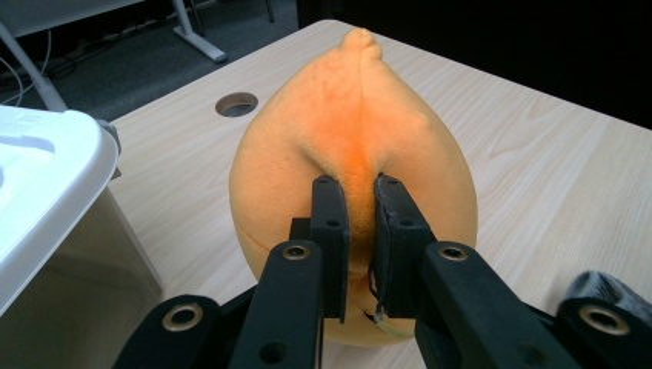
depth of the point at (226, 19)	207.4 centimetres
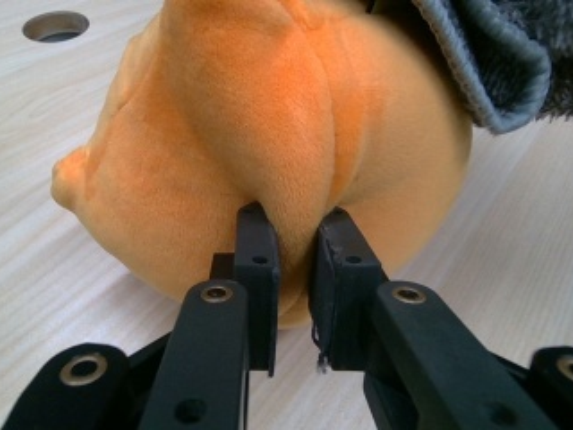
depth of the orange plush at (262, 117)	10.0 centimetres
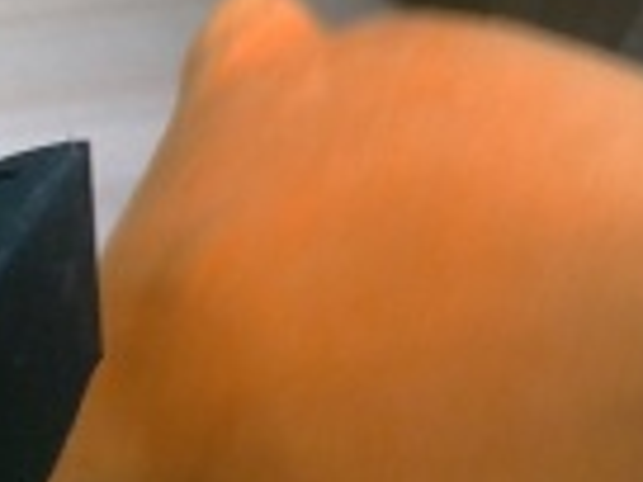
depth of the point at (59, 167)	9.6 centimetres
